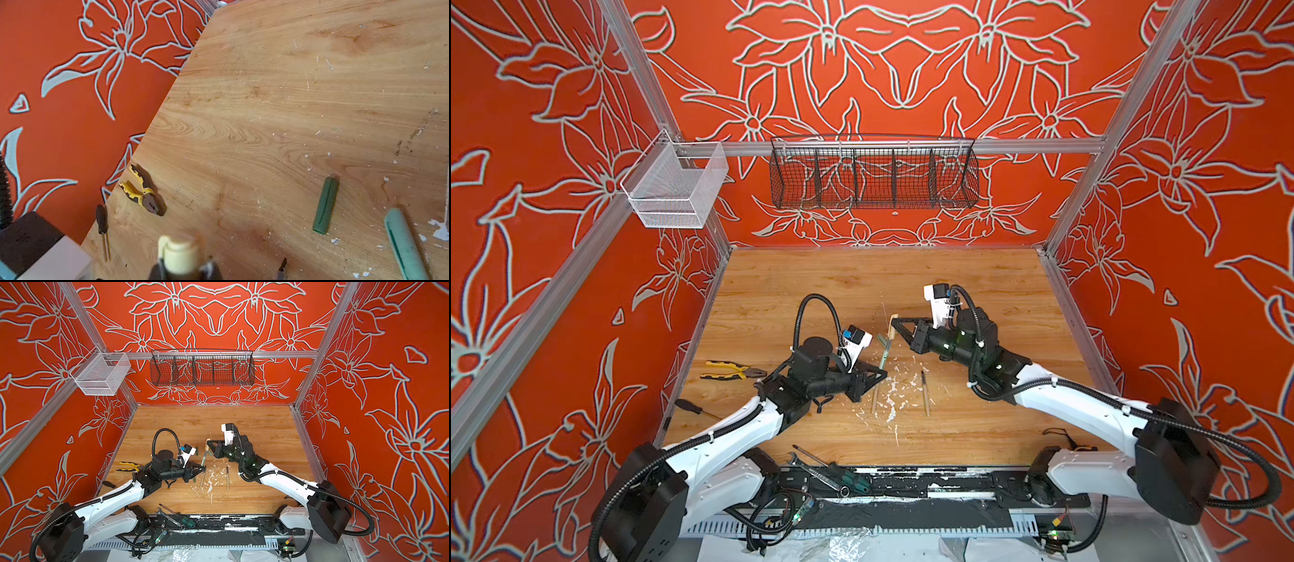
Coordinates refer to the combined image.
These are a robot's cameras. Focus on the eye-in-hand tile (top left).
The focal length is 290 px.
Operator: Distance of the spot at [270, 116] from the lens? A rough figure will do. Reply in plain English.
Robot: From the viewpoint of this photo, the spot at [270, 116] is 18 inches away.
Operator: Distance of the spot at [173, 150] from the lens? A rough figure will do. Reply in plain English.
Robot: From the viewpoint of this photo, the spot at [173, 150] is 22 inches away.
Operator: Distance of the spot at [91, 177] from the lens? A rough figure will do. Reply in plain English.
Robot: From the viewpoint of this photo, the spot at [91, 177] is 26 inches away.
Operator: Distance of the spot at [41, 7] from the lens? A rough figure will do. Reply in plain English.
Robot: From the viewpoint of this photo, the spot at [41, 7] is 21 inches away.
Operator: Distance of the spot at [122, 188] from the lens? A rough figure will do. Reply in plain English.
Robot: From the viewpoint of this photo, the spot at [122, 188] is 25 inches away.
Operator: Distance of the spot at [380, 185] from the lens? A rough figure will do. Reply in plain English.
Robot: From the viewpoint of this photo, the spot at [380, 185] is 12 inches away.
